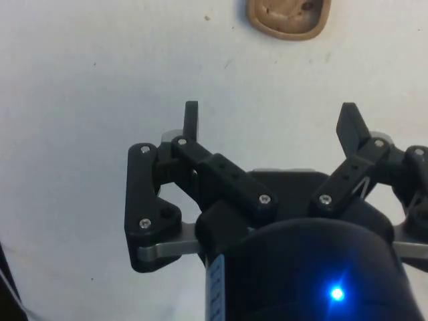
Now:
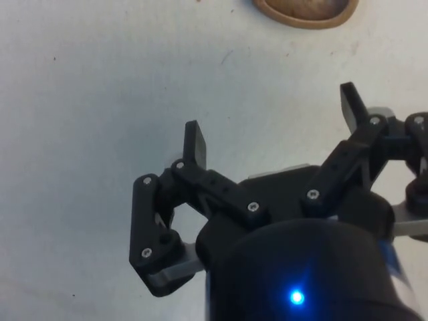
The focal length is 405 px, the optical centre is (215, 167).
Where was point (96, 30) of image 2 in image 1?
[129, 41]
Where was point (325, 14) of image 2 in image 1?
[303, 29]
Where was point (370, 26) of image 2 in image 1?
[338, 40]
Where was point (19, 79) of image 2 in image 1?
[65, 79]
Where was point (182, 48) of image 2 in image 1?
[194, 55]
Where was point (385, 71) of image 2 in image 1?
[352, 75]
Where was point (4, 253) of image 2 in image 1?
[34, 236]
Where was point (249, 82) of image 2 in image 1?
[245, 83]
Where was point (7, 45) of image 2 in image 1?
[58, 51]
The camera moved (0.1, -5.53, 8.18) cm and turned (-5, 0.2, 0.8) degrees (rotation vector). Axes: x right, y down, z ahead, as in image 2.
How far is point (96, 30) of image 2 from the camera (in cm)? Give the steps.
Same point in image 1: (129, 41)
Lens distortion: small
Corrected for the turn = (129, 41) rotated by (5, -0.2, -0.8) degrees = (123, 2)
Parallax in y = 2 - 30 = -28 px
Pixels from centre = 2 - 167 = -165 px
Depth = (focal length * move down - pixels from centre * move ahead) / parallax = (405 * (-5.53) - (-165) * 8.18) / (-28) = (-2239.65 - (-1349.7)) / (-28) = -889.95 / (-28) = 31.8 cm
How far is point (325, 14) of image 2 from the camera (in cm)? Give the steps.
Same point in image 1: (303, 29)
Lens distortion: small
Corrected for the turn = (303, 29) rotated by (5, -0.2, -0.8) degrees = (302, -13)
Parallax in y = -13 - 14 = -27 px
Pixels from centre = -13 - 167 = -180 px
Depth = (focal length * move down - pixels from centre * move ahead) / parallax = (405 * (-5.53) - (-180) * 8.18) / (-27) = (-2239.65 - (-1472.4)) / (-27) = -767.25 / (-27) = 28.4 cm
